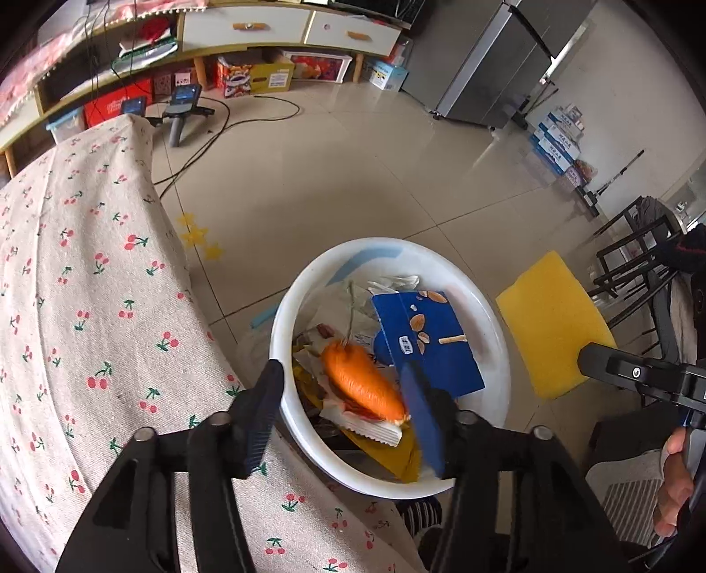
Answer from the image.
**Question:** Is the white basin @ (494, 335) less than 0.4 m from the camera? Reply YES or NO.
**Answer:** YES.

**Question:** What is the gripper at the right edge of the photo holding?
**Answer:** It is holding a flat yellow piece that looks like a sponge or cloth.

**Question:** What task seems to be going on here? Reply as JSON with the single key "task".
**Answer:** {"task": "putting items into a trash bin"}

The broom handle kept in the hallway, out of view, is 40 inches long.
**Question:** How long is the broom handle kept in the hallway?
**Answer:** The broom handle in the hallway is 40 inches long.

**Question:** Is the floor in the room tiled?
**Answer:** Yes, the floor is covered with large tiles.

